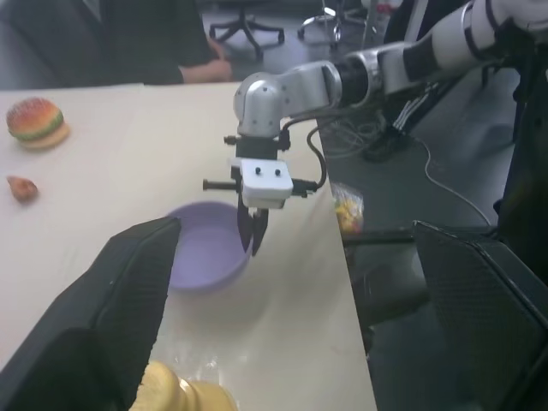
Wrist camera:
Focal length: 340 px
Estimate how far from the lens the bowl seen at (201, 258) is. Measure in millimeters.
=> Looks like 394 millimeters.
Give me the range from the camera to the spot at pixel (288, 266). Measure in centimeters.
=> It's 43.8 centimeters away.
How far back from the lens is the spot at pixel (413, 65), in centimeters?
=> 37.3 centimeters or so.
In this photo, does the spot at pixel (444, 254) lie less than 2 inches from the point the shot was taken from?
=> No
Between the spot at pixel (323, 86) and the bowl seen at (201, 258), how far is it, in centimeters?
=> Close to 24.0 centimeters.
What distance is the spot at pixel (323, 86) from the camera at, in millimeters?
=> About 377 millimeters from the camera.
